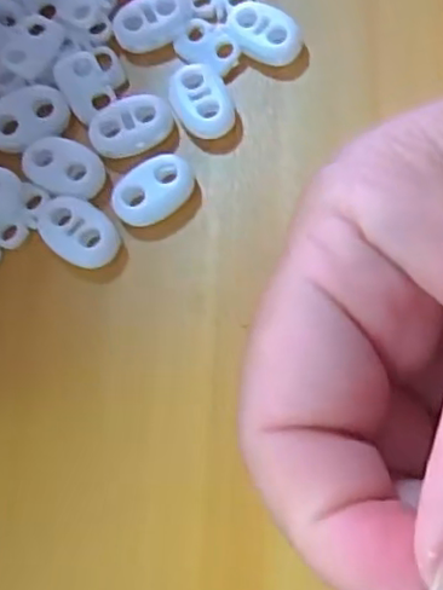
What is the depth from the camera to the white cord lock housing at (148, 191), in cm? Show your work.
Opposite edges: (116, 216), (190, 167)
Real size across the line of sight ≈ 2.3 cm
Size in pixels = √((190 − 116)² + (216 − 167)²) = 89 px
Focal length ≈ 770 px
Depth = focal length × real size ÷ size in pixels = 770 × 2.3 ÷ 89 = 19.9 cm
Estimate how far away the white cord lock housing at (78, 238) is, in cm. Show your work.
Opposite edges: (40, 206), (116, 258)
Real size across the line of sight ≈ 2.4 cm
Size in pixels = √((116 − 40)² + (258 − 206)²) = 92 px
Depth = focal length × real size ÷ size in pixels = 770 × 2.4 ÷ 92 = 20.1 cm
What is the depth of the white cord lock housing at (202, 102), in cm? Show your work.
Opposite edges: (202, 64), (202, 141)
Real size across the line of sight ≈ 2.1 cm
Size in pixels = 141 − 64 = 77 px
Depth = focal length × real size ÷ size in pixels = 770 × 2.1 ÷ 77 = 21.0 cm
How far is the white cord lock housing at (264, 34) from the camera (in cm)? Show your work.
Opposite edges: (229, 32), (300, 32)
Real size across the line of sight ≈ 2.0 cm
Size in pixels = 300 − 229 = 71 px
Depth = focal length × real size ÷ size in pixels = 770 × 2.0 ÷ 71 = 21.7 cm
